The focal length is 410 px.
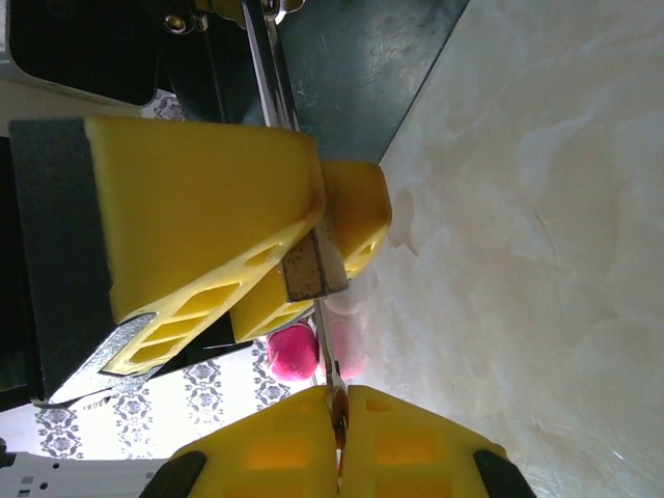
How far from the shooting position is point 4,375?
95 millimetres

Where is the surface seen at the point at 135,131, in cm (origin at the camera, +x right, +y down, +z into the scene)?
(-3.2, -2.0, 6.6)

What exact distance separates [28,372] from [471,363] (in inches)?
4.60

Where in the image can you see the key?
(330, 361)

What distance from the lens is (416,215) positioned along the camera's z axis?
0.527 feet

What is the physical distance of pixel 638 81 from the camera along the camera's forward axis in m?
0.063

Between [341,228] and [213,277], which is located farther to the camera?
[341,228]

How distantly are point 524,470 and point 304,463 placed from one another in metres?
0.066

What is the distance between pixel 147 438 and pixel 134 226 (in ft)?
2.697

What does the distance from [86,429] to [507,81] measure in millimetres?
860

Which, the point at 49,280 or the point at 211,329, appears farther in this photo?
the point at 211,329

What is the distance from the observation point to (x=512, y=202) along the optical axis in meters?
0.098

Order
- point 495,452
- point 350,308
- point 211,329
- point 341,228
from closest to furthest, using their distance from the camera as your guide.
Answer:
point 495,452
point 341,228
point 211,329
point 350,308

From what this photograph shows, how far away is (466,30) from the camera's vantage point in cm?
11.3

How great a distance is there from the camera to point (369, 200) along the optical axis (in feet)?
0.309

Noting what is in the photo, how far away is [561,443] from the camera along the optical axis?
8.5 centimetres

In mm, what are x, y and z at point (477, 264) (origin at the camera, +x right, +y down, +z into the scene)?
(41, 3, 116)

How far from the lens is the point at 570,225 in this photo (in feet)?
0.259
